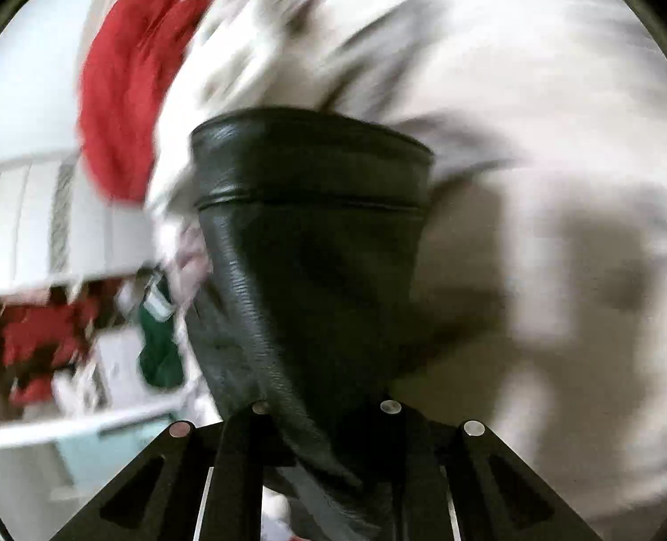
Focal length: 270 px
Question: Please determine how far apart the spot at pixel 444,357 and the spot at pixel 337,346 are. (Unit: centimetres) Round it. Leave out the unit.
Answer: 11

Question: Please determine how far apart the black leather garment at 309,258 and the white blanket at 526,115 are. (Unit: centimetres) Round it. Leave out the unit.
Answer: 16

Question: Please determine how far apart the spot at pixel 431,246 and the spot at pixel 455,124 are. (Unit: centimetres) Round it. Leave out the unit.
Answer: 9

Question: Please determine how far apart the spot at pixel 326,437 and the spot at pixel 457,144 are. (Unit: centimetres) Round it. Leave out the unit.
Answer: 18

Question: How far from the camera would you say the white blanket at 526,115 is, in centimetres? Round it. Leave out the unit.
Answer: 12

